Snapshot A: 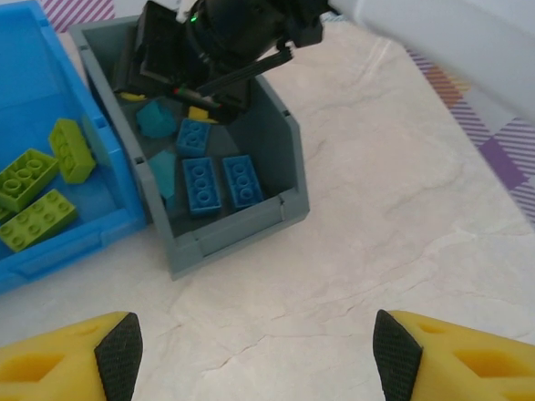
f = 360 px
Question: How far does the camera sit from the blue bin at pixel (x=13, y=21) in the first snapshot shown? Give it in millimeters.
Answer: 334 mm

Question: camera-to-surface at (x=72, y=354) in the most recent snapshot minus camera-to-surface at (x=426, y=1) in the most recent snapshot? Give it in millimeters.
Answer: -65 mm

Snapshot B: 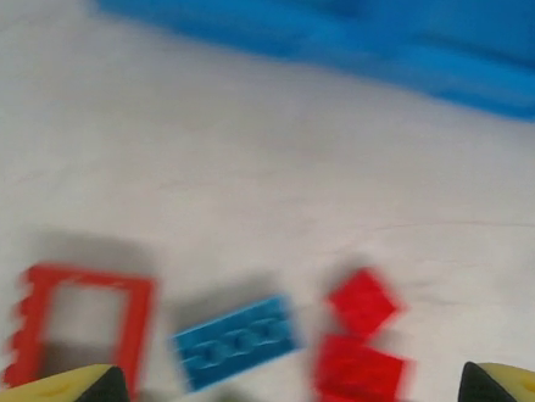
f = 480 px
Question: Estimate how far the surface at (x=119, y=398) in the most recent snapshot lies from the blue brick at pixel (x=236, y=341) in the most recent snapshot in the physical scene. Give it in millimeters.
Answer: 164 mm

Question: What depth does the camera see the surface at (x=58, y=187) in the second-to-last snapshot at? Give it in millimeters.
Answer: 366 mm

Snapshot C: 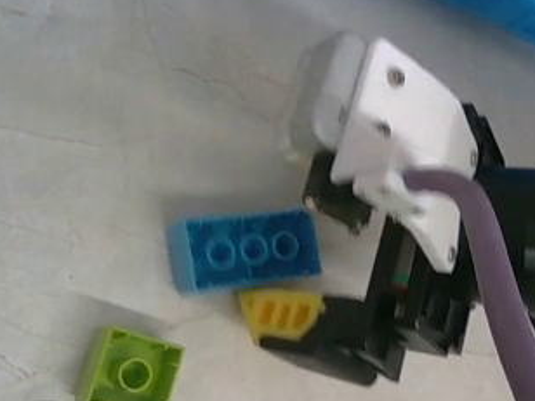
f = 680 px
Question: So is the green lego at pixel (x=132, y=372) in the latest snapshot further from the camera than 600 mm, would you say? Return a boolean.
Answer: false

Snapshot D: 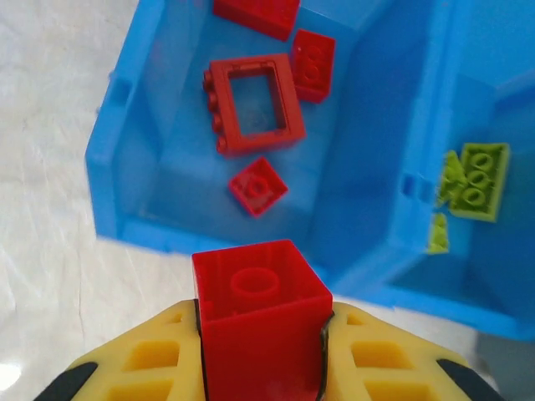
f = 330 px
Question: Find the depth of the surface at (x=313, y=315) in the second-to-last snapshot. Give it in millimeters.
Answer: 265 mm

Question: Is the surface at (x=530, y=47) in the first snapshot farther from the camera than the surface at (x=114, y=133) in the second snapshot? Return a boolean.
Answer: false

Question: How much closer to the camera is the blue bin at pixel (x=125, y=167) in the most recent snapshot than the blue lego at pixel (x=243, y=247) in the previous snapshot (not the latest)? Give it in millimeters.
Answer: 147 mm

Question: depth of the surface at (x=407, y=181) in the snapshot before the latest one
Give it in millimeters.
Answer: 215 mm

